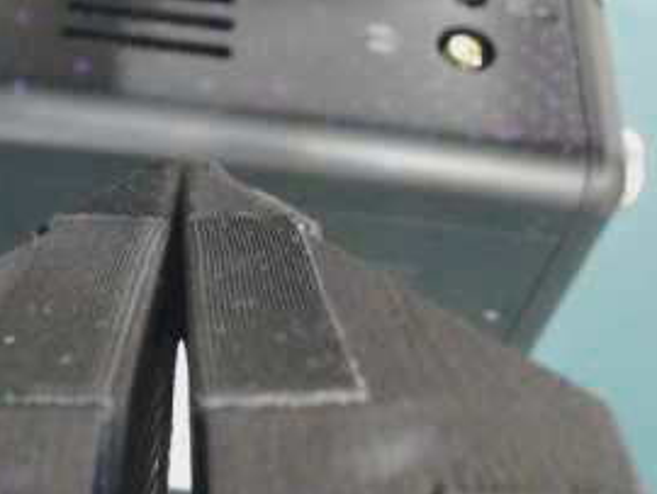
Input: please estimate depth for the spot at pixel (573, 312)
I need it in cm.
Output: The camera is 48.0cm from the spot at pixel (573, 312).
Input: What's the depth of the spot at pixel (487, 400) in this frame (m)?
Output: It's roughly 0.088m from the lens.
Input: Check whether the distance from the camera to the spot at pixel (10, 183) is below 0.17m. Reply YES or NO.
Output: NO
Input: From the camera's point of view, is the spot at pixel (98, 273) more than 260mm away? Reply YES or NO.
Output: NO
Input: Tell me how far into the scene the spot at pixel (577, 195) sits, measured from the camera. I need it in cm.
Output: Somewhere near 26.6cm.
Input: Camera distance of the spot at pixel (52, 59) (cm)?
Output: The spot at pixel (52, 59) sits about 25.0cm away.
